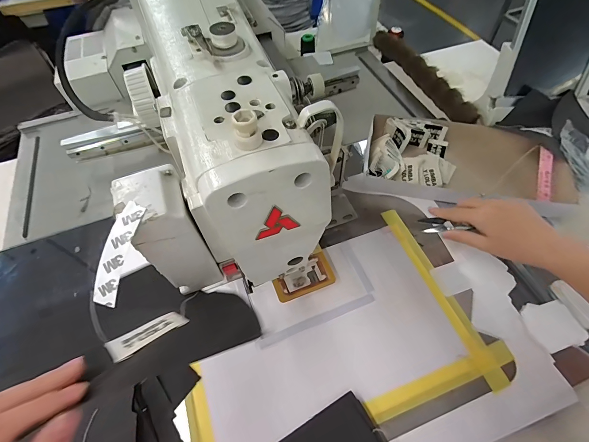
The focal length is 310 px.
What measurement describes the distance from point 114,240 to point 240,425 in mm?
259

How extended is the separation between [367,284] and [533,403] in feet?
0.72

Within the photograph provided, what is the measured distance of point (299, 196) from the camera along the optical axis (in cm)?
24.0

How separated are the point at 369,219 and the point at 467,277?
158mm

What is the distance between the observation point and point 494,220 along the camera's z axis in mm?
373

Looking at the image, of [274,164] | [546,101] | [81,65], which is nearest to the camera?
[274,164]

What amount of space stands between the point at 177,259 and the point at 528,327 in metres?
0.43

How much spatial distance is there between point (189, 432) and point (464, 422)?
1.005 feet

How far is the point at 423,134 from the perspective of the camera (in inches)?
21.67

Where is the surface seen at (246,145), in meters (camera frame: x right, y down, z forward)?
(-0.033, -0.052, 0.213)

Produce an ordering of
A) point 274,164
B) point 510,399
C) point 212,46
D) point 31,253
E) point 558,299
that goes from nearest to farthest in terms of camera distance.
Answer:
point 274,164 < point 212,46 < point 510,399 < point 558,299 < point 31,253

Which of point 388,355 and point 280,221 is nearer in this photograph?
point 280,221

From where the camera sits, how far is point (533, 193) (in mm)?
506

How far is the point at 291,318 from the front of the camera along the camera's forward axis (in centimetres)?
41.5

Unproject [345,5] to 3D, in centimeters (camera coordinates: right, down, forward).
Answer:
(13.8, -58.8, 85.1)

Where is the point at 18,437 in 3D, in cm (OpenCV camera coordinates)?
(-13.0, 10.2, 14.7)

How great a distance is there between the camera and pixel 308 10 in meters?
1.41

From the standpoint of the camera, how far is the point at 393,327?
1.323 feet

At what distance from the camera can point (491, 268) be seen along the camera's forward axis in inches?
17.35

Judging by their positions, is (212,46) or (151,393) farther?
(151,393)

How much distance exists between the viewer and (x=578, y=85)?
21.67 inches

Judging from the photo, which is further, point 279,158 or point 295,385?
point 295,385

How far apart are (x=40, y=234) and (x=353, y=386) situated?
545 millimetres
